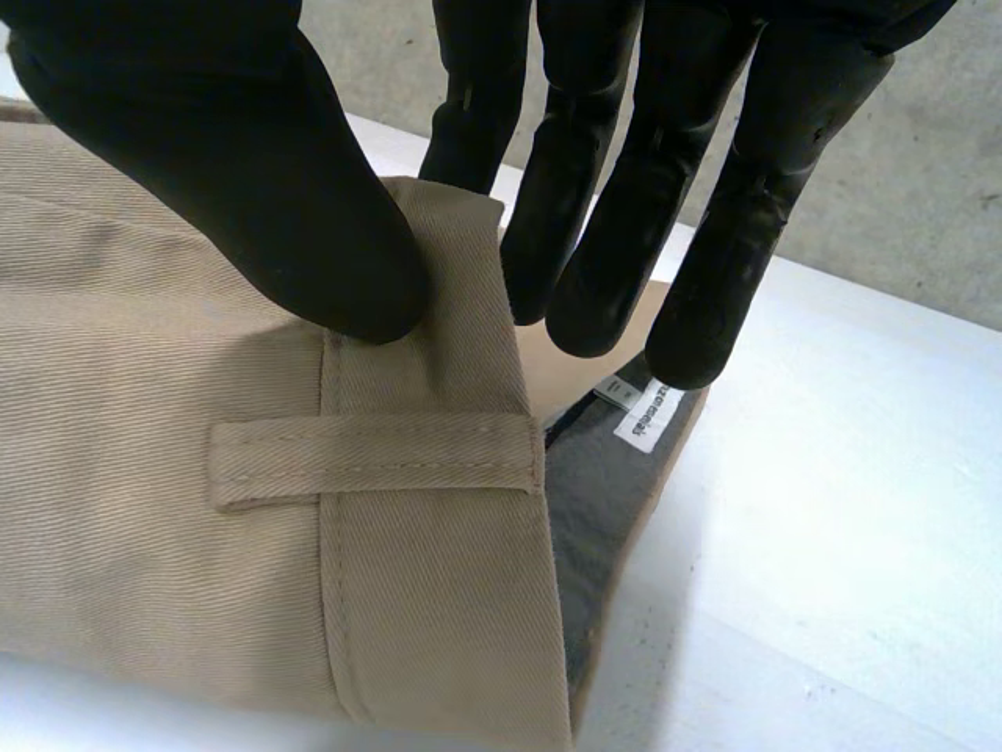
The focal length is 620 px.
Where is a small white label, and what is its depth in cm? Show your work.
Location: (614, 390)
Edge pixels: (602, 382), (635, 403)
Apparent size = sqrt((635 - 602)**2 + (403 - 382)**2) = 39 px
Actual size ~ 1.8 cm
Depth = focal length * actual size / apparent size = 620 * 1.8 / 39 = 28.6 cm
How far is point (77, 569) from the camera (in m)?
0.113
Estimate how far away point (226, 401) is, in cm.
11.5
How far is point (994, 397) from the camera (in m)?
0.421
